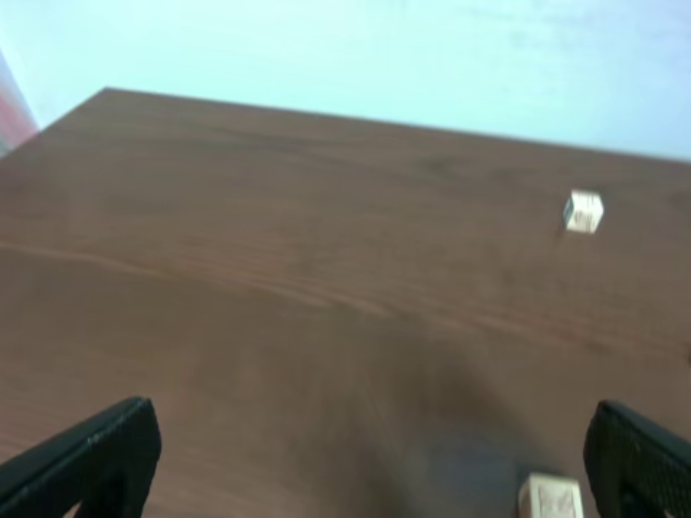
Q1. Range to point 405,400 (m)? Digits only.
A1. 0.350

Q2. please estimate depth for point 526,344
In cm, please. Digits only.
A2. 38.6

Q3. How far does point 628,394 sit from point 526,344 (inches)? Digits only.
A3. 3.3

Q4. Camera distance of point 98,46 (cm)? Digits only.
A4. 72.9

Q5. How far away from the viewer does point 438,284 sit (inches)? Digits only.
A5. 17.2

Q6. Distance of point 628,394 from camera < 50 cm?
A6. yes

